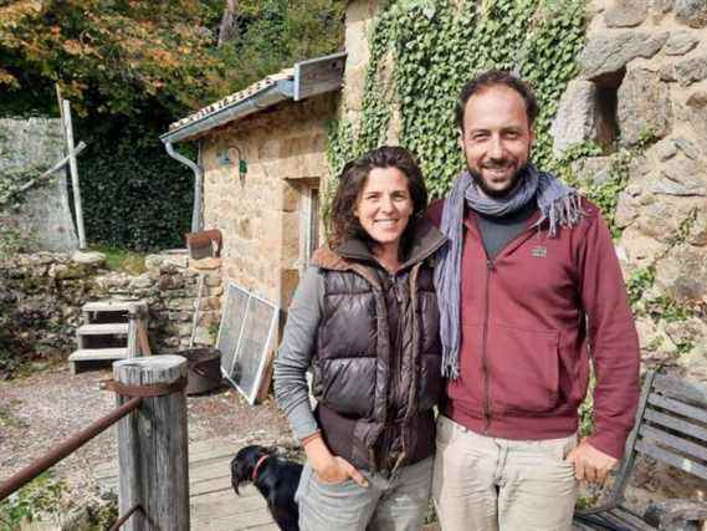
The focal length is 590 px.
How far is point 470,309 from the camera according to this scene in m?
1.66

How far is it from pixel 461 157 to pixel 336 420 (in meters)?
2.21

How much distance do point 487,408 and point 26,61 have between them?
39.7ft

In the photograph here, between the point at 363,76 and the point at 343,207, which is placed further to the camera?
the point at 363,76

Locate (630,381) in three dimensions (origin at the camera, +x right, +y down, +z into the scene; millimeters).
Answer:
(733, 306, 1520)

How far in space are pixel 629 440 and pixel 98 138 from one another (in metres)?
11.5

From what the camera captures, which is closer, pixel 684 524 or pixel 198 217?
pixel 684 524

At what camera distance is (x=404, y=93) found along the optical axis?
393cm

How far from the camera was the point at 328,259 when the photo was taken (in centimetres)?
165

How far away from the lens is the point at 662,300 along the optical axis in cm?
246

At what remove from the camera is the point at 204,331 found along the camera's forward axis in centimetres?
790

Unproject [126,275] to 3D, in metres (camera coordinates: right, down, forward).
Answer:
(-3.01, 0.13, 7.97)

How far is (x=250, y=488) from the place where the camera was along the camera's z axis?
3778mm

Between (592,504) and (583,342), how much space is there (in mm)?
1486

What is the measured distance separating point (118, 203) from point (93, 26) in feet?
10.8

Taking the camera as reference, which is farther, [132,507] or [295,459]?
[295,459]

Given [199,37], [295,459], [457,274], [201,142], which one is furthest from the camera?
[199,37]

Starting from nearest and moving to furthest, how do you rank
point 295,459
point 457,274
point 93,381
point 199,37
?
point 457,274
point 295,459
point 93,381
point 199,37

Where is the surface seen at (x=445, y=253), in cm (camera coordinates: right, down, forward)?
(27, -4, 172)

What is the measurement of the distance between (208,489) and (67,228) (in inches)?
230

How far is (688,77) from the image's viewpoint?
237 cm

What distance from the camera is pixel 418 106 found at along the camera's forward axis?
3.86 metres

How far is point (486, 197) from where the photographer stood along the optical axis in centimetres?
168
